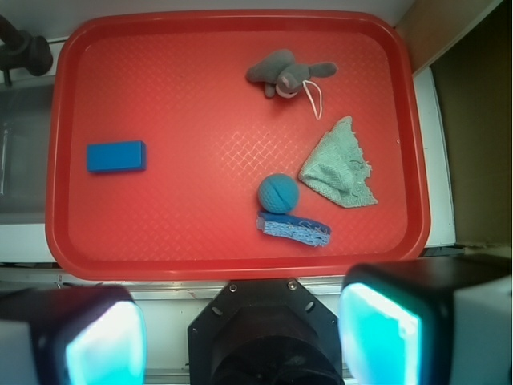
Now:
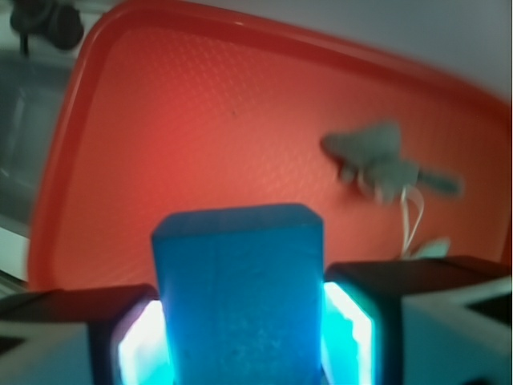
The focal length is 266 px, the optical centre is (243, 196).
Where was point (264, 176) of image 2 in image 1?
[215, 110]
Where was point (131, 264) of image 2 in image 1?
[138, 206]
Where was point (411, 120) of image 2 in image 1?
[299, 47]
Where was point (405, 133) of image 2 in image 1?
[297, 56]
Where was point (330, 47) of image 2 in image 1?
[231, 17]
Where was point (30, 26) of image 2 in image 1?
[13, 57]
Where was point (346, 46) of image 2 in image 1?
[241, 14]
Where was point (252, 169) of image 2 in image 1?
[206, 108]
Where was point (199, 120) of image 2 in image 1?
[159, 88]
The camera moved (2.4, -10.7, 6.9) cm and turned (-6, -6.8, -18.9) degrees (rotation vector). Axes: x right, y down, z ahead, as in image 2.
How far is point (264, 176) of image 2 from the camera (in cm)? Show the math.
In image 1: (215, 110)
Lens distortion: small
Corrected for the turn = (215, 110) rotated by (6, 6.8, 18.9) degrees = (281, 79)
Disparity in y = 79 - 176 = -97 px
Pixels from centre = 79 - 196 = -117 px
Depth = (focal length · move down - pixels from centre · move ahead) / disparity = (266 · (-10.7) - (-117) · 6.9) / (-97) = (-2846.2 - (-807.3)) / (-97) = -2038.9 / (-97) = 21.0 cm
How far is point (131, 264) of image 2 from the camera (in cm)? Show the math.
In image 1: (138, 206)
Lens distortion: small
Corrected for the turn = (138, 206) rotated by (6, 6.8, 18.9) degrees = (179, 150)
Disparity in y = 150 - 264 = -114 px
Pixels from centre = 150 - 196 = -46 px
Depth = (focal length · move down - pixels from centre · move ahead) / disparity = (266 · (-10.7) - (-46) · 6.9) / (-114) = (-2846.2 - (-317.4)) / (-114) = -2528.8 / (-114) = 22.2 cm
